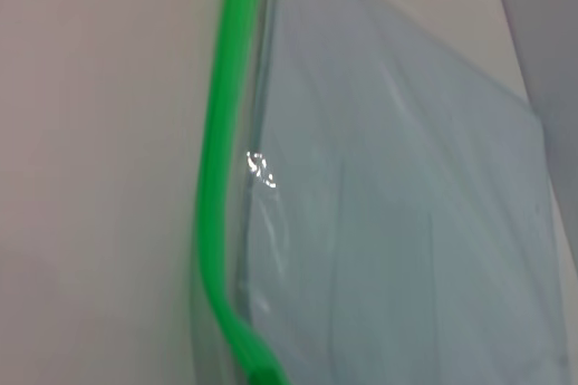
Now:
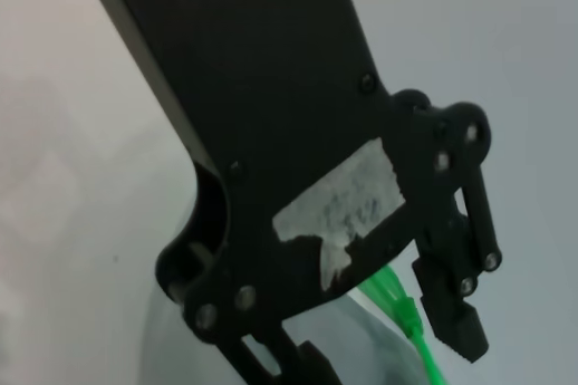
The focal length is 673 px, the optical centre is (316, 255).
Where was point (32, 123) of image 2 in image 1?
out of view
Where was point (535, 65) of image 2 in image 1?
out of view
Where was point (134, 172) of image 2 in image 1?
out of view
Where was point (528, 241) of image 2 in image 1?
out of view
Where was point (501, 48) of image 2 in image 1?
out of view
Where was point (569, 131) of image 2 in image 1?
out of view
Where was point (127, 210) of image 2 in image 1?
out of view
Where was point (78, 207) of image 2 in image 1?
out of view
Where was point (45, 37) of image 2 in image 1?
out of view
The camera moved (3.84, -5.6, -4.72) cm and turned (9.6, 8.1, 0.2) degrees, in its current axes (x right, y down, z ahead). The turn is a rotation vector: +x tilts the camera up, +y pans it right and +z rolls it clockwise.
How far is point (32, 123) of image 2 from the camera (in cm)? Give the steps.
Same point in image 1: out of view, so can't triangulate
Depth by eye ≈ 31.8 cm
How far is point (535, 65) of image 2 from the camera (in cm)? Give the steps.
Same point in image 1: out of view, so can't triangulate
Depth by eye ≈ 46.0 cm
